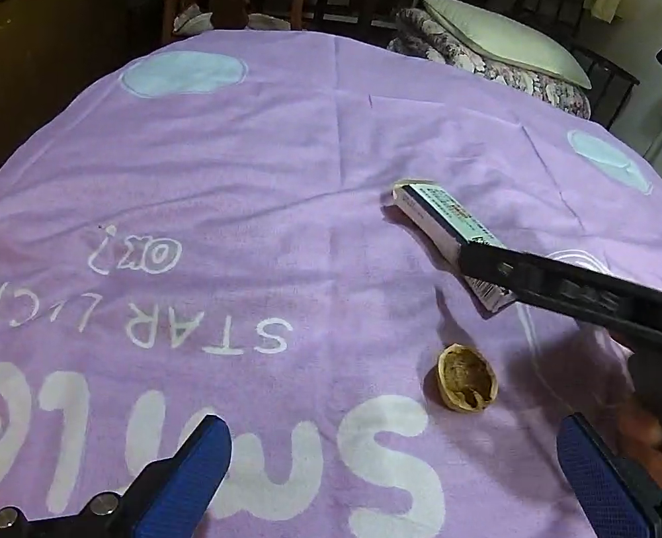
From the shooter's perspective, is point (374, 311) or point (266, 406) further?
point (374, 311)

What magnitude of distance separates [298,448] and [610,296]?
0.143 meters

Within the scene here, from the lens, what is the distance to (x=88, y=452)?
14.1 centimetres

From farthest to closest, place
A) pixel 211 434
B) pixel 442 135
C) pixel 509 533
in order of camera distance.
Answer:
pixel 442 135 > pixel 509 533 > pixel 211 434

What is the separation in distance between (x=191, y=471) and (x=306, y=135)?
0.309 metres

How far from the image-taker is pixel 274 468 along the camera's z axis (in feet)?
0.509

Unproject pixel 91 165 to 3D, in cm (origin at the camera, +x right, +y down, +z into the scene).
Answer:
(-19.1, -8.3, 27.4)

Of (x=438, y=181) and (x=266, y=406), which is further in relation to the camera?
(x=438, y=181)

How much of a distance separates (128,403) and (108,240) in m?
0.108

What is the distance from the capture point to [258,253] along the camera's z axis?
0.775 feet

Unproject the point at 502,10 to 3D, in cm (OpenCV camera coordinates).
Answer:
(100.3, -167.8, 204.4)

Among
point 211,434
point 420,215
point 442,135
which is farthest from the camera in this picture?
point 442,135

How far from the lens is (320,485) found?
153 mm

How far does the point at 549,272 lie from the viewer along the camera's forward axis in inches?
5.84

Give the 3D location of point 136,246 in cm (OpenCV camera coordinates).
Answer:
(-11.7, -1.5, 22.4)

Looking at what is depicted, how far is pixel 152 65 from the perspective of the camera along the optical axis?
17.22 inches

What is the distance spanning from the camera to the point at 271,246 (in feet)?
0.797

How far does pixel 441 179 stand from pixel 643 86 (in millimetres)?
1805

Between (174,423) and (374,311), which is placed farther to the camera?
(374,311)

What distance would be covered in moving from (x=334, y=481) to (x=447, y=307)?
0.395ft

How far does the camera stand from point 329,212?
0.274m

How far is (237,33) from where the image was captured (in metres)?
0.598

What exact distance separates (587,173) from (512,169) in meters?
0.152
